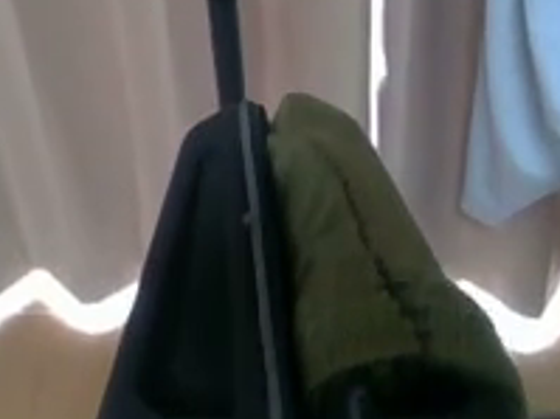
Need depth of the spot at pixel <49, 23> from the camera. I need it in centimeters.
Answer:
99.0 cm.
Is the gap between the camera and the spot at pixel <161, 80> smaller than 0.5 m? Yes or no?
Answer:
No.
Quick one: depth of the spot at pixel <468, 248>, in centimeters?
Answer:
127.2 cm.
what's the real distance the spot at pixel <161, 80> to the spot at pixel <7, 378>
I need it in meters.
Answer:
0.535 m.
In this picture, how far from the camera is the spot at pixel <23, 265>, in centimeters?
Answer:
131.4 cm.
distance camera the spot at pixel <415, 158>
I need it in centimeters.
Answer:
114.4 cm.
